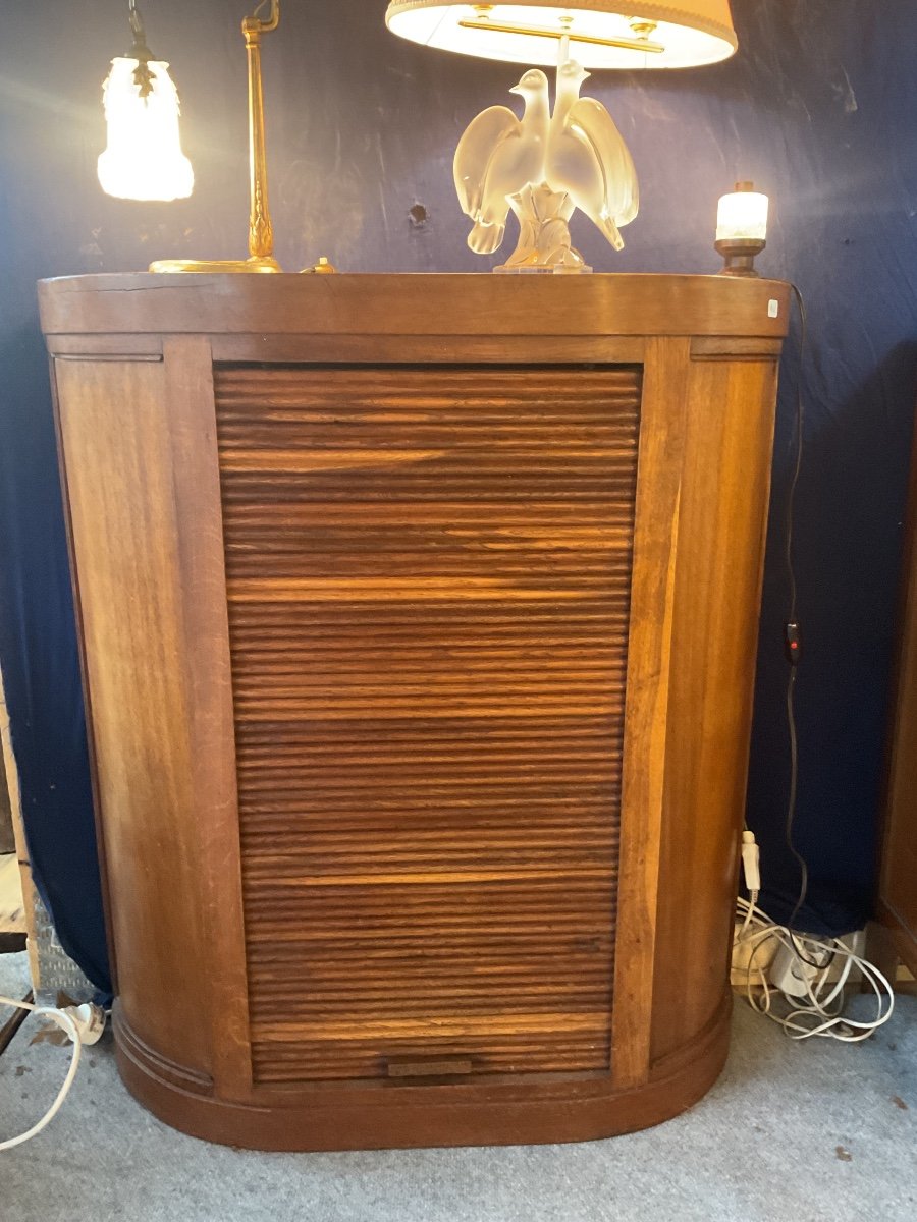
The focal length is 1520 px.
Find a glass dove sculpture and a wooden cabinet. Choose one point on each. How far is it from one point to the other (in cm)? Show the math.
Glass dove sculpture: pixel (544, 172), depth ≈ 191.0 cm
Wooden cabinet: pixel (420, 690), depth ≈ 188.3 cm
Offset across the image ≈ 66.8 cm
Depth offset = 191.0 − 188.3 = 2.7 cm
Total distance = √(offset across the image² + depth offset²) = √(66.8² + 2.7²) = 66.9 cm
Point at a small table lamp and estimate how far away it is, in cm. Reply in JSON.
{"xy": [741, 228], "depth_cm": 204.7}
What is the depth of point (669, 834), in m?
1.983
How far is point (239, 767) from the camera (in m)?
1.911
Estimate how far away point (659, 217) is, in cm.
216.4
